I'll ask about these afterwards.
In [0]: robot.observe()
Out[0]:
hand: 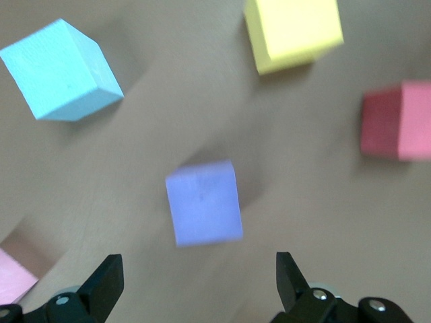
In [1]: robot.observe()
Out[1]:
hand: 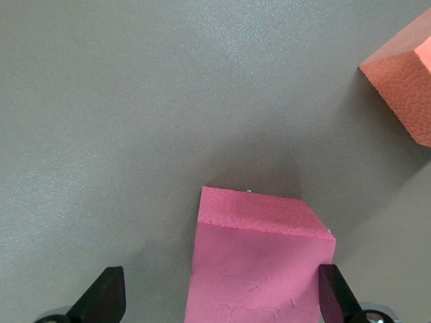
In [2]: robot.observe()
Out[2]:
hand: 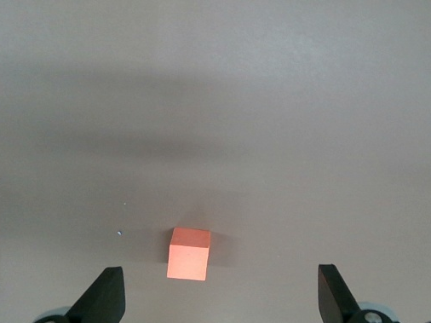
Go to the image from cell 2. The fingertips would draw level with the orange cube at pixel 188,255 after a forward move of 13.5in.
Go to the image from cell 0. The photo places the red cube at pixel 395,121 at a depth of 8.9in.
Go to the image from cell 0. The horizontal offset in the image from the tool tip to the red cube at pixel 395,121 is 6.6in right.
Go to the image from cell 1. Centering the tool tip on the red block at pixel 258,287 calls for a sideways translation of 0.7in right.
